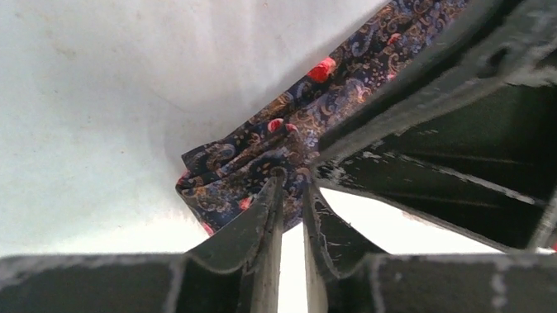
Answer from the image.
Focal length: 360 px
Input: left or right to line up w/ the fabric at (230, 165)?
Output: left
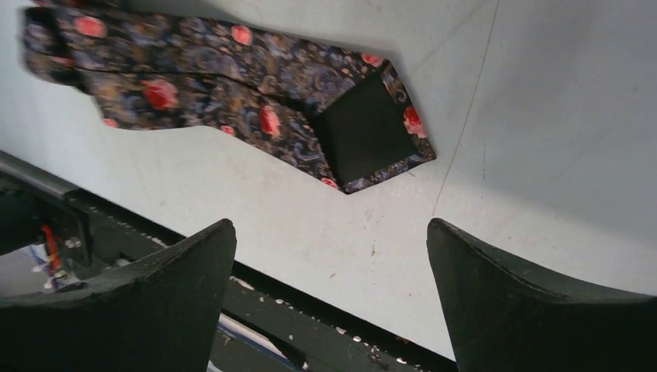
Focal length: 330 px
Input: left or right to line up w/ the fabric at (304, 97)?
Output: left
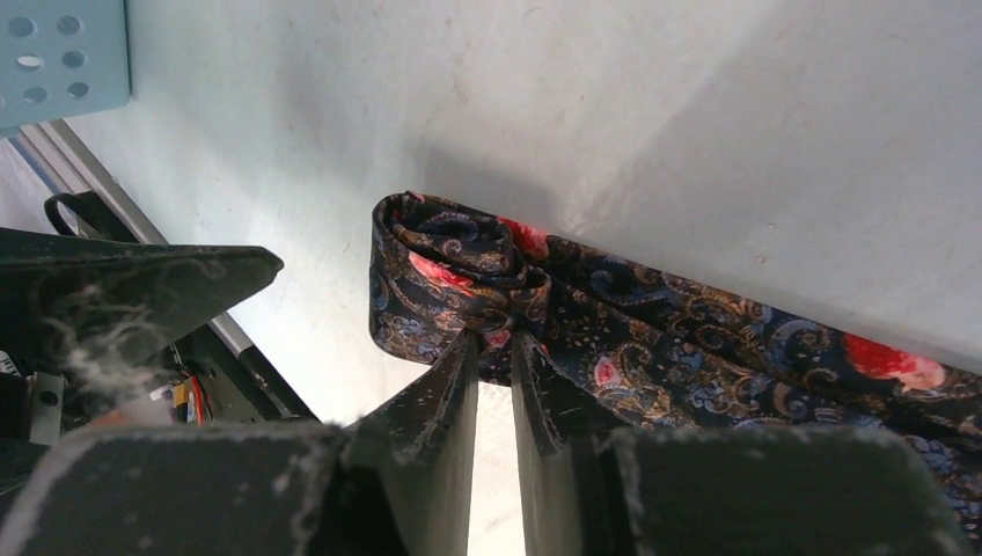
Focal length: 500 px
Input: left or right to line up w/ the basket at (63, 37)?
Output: left
